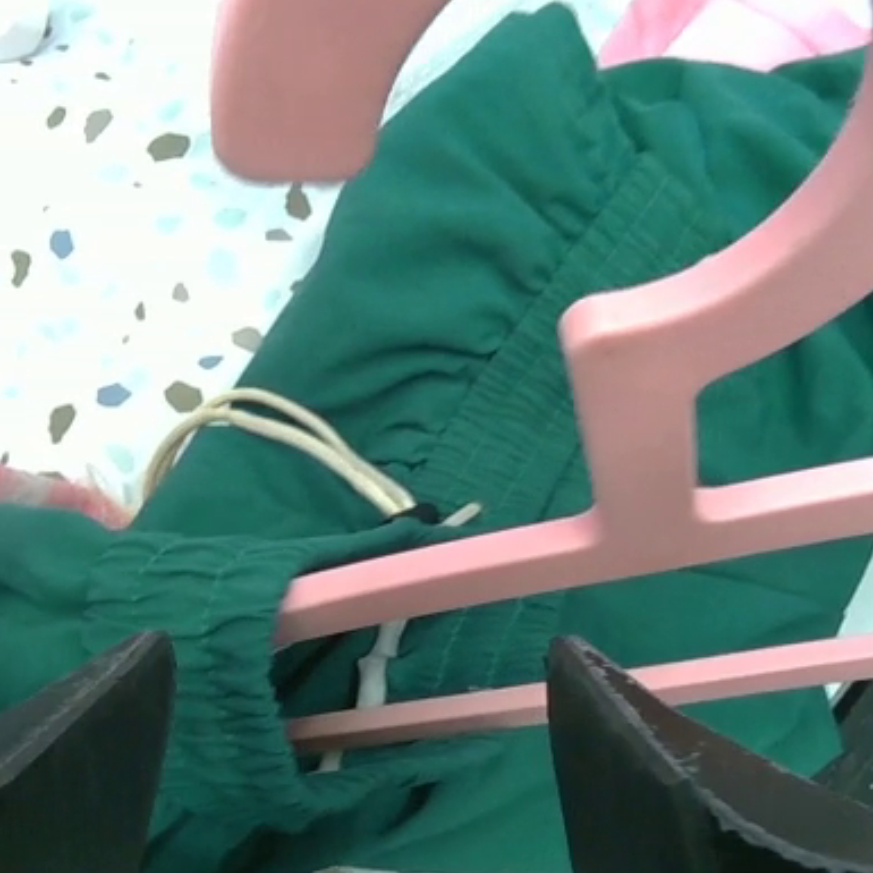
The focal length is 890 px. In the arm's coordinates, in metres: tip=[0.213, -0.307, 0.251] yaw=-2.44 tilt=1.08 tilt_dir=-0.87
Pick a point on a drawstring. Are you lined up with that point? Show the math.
Drawstring: pixel (314, 436)
Going straight down, the gripper lands at: (377, 684)
Gap right in the picture ≈ -0.023 m
Gap up in the picture ≈ 0.090 m
Picture right, in the arm's axes = (cos(yaw), sin(yaw)) = (cos(-2.44), sin(-2.44)) = (-0.764, -0.645)
Picture up, in the arm's axes = (-sin(yaw), cos(yaw)) = (0.645, -0.764)
Move = gap right × picture right + gap up × picture up = -0.023 × (-0.764, -0.645) + 0.090 × (0.645, -0.764) = (0.076, -0.054) m
New position = tip + move = (0.213, -0.307) + (0.076, -0.054) = (0.289, -0.361) m
Length of the move = √(0.076² + (-0.054)²) = 0.093 m
Lined up (within 0.02 m)? 0.093 ≥ 0.02, so no
